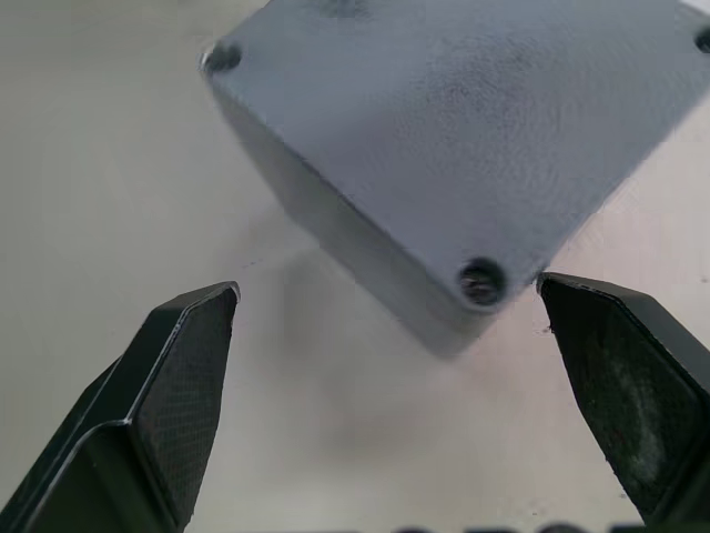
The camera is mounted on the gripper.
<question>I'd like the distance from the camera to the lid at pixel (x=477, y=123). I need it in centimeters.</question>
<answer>8.4 cm</answer>
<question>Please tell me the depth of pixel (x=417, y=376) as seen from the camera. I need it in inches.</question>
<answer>4.8 in</answer>
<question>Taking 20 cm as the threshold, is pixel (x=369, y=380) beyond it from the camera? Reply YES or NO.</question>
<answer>NO</answer>
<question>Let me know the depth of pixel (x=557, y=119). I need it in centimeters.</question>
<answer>8.3 cm</answer>
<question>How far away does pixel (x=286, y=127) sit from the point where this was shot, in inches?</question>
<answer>3.4 in</answer>
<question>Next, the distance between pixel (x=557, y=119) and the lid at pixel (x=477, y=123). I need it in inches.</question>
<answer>0.6 in</answer>
